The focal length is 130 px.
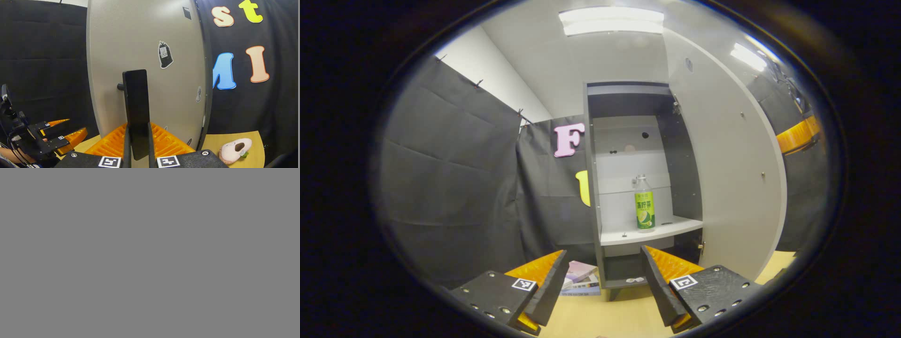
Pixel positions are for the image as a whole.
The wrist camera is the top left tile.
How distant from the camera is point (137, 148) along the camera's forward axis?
14.2 cm

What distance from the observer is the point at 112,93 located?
0.147m

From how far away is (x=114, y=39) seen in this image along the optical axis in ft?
0.463

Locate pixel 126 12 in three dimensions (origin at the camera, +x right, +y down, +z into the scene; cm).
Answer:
(-3.1, -11.5, 15.0)

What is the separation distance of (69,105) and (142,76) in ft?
3.299

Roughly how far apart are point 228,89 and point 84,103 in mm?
1158

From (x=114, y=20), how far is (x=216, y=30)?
0.934 meters

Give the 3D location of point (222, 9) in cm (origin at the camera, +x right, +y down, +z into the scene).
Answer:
(62.5, -64.6, 71.4)

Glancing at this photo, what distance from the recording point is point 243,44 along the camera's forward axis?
695mm

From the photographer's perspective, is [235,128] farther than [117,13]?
Yes

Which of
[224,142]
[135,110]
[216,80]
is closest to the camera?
[135,110]

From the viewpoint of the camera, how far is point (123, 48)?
0.504 feet

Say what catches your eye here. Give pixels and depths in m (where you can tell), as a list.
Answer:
- desk (249, 166)
- black door handle (136, 107): 0.138 m

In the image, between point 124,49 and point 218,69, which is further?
point 218,69

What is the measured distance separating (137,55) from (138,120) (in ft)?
0.324

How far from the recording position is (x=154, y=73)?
0.650 feet

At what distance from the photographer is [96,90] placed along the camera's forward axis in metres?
0.130

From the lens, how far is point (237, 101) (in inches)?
29.81
